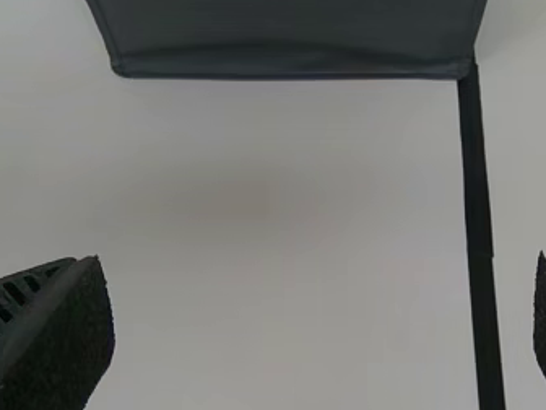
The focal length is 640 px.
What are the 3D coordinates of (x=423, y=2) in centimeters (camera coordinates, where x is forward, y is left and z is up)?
(45.7, -10.9, 14.7)

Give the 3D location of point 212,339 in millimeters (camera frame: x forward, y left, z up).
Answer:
(443, 40, -92)

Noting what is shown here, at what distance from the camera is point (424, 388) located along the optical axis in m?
0.413

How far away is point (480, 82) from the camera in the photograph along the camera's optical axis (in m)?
0.524

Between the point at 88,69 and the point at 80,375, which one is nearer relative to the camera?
the point at 80,375

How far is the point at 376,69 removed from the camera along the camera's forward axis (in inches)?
20.65

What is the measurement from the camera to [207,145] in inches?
20.34

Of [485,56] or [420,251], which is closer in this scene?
[420,251]

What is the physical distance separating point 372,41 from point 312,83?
65mm

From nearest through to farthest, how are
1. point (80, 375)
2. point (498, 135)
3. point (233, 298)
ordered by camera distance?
point (80, 375) < point (233, 298) < point (498, 135)

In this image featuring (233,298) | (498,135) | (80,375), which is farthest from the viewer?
(498,135)

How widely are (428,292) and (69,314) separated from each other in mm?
369

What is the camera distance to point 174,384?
1.415 ft

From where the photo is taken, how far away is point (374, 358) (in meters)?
0.425

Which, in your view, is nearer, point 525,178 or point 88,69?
point 525,178

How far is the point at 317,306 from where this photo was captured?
0.447 m

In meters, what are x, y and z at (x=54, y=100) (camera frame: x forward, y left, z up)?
(0.549, 0.174, 0.084)

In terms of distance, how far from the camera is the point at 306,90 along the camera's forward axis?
534 mm

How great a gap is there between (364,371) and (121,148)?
0.257 meters

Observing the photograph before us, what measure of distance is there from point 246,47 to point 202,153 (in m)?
0.090

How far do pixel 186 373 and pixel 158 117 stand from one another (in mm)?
209

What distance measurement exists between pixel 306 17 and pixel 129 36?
0.466ft

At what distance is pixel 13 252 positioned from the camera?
488mm
